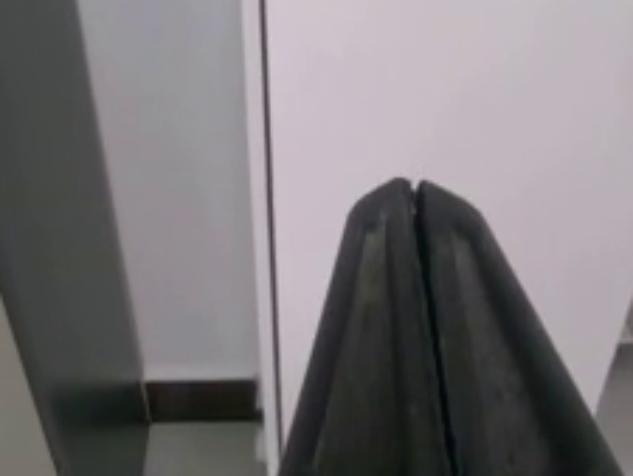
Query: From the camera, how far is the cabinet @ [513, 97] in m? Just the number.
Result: 0.574
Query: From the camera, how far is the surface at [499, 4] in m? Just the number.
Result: 0.533
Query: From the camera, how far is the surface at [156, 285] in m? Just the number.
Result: 1.092
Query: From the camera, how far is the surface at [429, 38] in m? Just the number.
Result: 0.545
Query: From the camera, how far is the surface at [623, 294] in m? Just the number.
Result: 0.690
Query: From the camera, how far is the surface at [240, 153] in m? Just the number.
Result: 0.969
